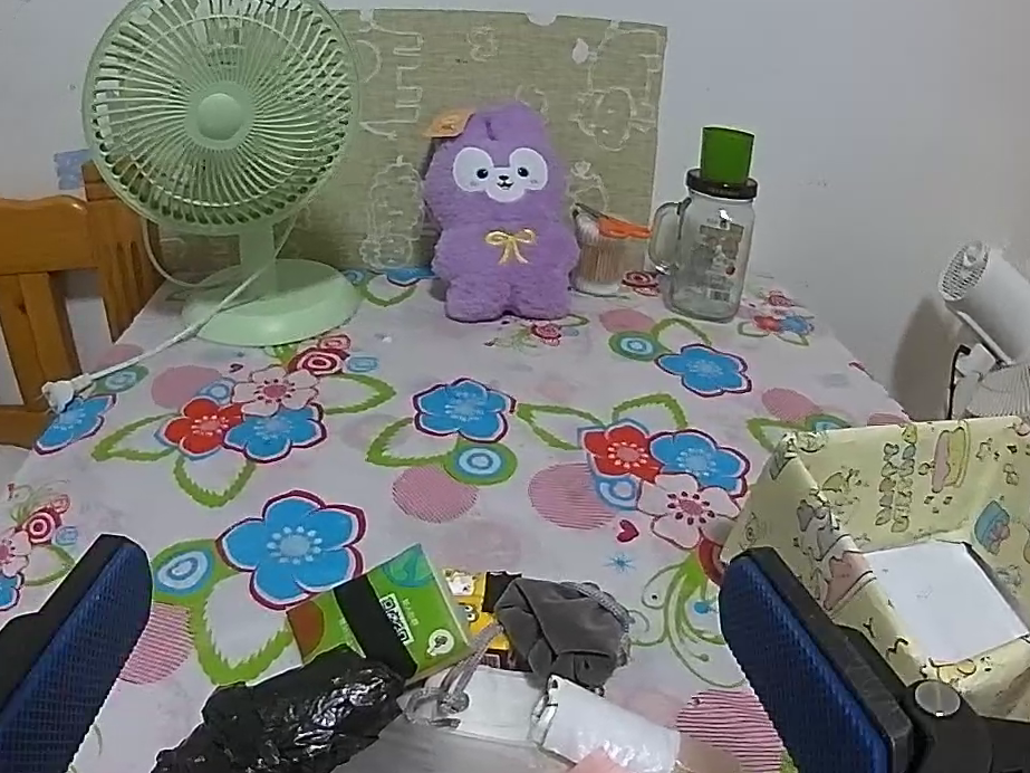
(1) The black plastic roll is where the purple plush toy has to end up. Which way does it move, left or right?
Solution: left
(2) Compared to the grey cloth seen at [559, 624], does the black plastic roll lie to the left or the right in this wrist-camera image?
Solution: left
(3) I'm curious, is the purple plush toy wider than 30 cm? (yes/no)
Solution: No
